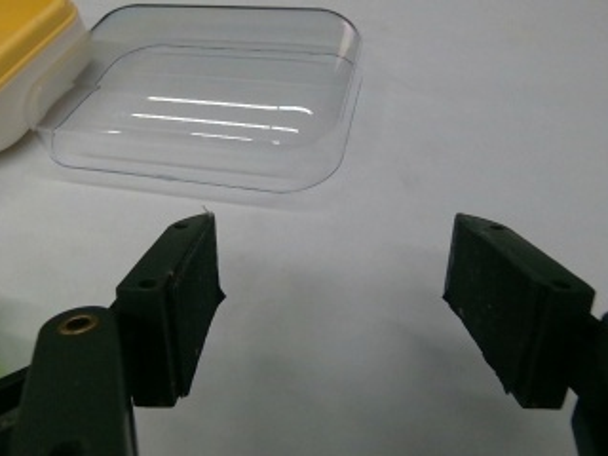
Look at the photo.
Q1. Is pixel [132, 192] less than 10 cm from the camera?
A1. no

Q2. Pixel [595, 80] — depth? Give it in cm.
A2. 18.2

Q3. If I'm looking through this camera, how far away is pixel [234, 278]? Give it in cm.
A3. 13.2

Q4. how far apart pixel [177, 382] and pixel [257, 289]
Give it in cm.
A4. 6.0

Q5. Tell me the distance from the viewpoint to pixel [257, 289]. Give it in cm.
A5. 13.0

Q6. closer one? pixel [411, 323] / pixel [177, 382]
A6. pixel [177, 382]

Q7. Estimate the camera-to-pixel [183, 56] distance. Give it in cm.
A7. 21.4

